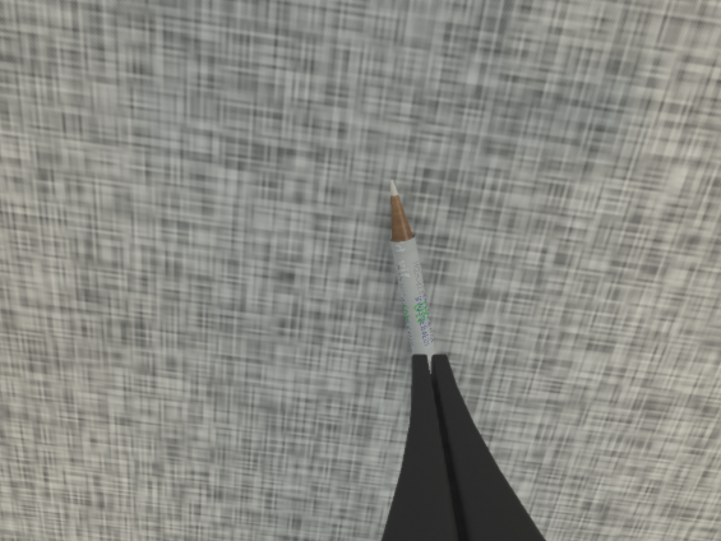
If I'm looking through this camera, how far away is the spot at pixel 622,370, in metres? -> Roughly 0.161 metres.
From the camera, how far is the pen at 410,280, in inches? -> Roughly 5.7 inches.
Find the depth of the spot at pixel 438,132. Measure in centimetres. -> Roughly 13.8 centimetres.
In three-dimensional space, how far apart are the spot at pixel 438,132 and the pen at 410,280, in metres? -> Roughly 0.042 metres.
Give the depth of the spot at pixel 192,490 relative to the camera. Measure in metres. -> Roughly 0.184 metres.
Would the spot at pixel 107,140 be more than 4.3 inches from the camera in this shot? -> Yes.
